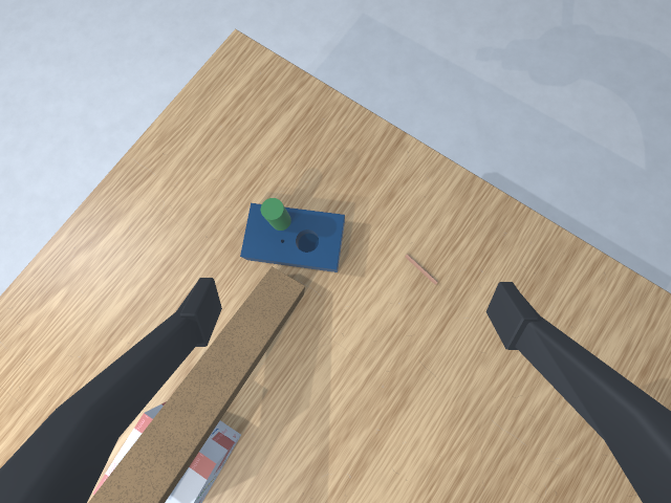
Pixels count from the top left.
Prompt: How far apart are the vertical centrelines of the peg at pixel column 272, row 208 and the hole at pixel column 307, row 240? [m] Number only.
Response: 0.04

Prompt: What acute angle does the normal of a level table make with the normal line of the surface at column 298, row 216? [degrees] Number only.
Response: 0

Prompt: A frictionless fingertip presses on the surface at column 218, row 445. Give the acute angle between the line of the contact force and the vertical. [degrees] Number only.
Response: 90

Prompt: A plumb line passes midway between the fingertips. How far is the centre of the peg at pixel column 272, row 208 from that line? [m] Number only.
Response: 0.13

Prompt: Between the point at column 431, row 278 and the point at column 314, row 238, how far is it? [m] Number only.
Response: 0.15

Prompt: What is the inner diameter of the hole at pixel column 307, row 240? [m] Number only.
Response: 0.03

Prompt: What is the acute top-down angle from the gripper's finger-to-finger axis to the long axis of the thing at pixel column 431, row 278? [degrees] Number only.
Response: 44

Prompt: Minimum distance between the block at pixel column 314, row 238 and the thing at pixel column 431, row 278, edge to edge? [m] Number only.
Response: 0.08

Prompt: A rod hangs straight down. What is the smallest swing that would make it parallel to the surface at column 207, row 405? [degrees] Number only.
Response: 68

